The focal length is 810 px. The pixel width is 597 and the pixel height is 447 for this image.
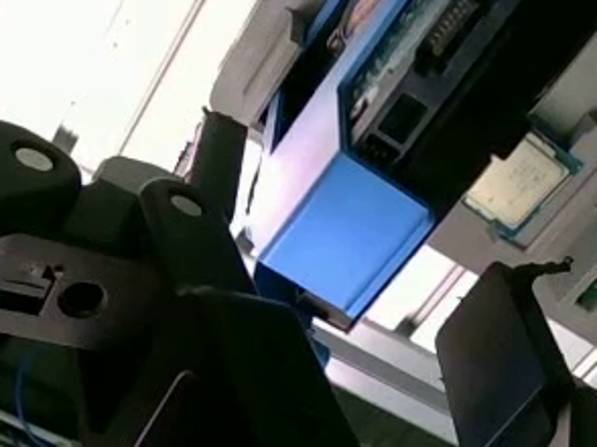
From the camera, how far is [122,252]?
0.104 m

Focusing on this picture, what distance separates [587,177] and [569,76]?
3.8 cm

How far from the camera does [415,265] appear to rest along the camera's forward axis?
324 millimetres

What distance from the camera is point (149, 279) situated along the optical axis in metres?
0.103

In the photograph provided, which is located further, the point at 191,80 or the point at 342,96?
the point at 191,80

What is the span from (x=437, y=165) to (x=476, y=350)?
0.035m

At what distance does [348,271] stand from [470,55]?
43 millimetres

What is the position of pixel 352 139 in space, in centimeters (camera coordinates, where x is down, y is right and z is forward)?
(-1.5, 0.9, 14.3)

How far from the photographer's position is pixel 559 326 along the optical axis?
13.07 inches

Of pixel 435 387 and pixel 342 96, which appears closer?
pixel 342 96

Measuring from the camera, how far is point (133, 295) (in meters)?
0.104

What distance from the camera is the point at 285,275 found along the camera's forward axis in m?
0.151

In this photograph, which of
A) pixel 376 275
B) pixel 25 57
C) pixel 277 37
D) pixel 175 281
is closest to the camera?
pixel 175 281

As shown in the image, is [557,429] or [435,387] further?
[435,387]

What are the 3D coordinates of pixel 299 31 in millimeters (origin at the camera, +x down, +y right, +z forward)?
(-62, 0, 268)

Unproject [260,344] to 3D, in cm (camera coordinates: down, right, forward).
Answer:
(1.3, -0.4, 8.7)

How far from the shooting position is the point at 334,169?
14.0 centimetres

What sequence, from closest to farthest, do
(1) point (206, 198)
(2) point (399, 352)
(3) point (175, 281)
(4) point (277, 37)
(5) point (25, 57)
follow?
(3) point (175, 281)
(1) point (206, 198)
(4) point (277, 37)
(5) point (25, 57)
(2) point (399, 352)

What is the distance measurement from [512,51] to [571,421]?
5.9 cm

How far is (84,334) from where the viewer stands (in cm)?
10.5

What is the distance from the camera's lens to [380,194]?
0.142 meters

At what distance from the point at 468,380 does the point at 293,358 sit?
0.218 ft

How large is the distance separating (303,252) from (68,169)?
5.4 centimetres
